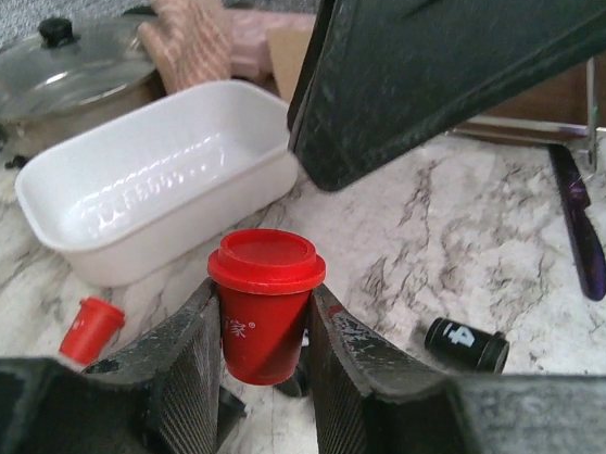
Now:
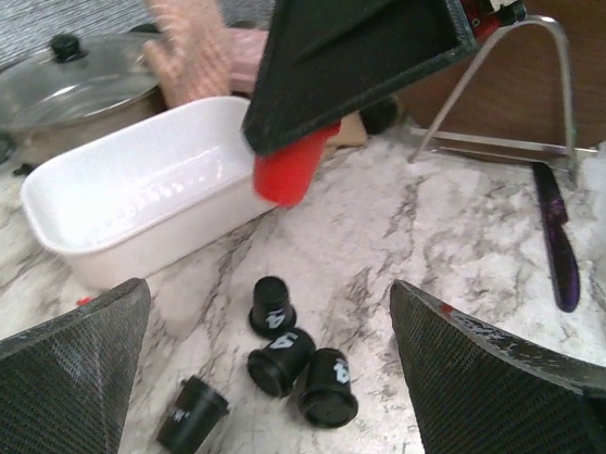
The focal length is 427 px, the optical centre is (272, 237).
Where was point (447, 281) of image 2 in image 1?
[467, 271]
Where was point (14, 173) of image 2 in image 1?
[7, 165]
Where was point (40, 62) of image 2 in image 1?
[30, 48]
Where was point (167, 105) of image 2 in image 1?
[166, 91]
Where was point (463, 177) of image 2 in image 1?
[477, 161]
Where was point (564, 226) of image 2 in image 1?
[586, 210]
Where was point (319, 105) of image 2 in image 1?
moved
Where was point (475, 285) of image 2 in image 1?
[496, 274]
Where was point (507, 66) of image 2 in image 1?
hidden
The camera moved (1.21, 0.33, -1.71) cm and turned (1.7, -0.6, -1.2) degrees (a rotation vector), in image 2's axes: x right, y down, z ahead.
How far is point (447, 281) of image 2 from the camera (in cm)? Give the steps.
In image 1: (467, 271)
Lens distortion: small
Corrected for the turn = (467, 271) rotated by (-1.7, 0.6, 1.2) degrees = (472, 288)
Parallax in x = 472 − 447 = 25 px
Pixels from centre = 472 − 272 = 200 px
Depth = (focal length × move right − pixels from centre × move ahead) ÷ parallax = (427 × 1.21 − 200 × (-1.71)) ÷ 25 = (516.67 − (-342)) ÷ 25 = 858.67 ÷ 25 = 34.3 cm
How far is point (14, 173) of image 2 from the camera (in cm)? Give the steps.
In image 1: (7, 165)
Lens distortion: small
Corrected for the turn = (7, 165) rotated by (-1.7, 0.6, 1.2) degrees = (16, 173)
Parallax in x = 16 − 14 = 2 px, too small to triangulate
Depth ≈ 52.3 cm
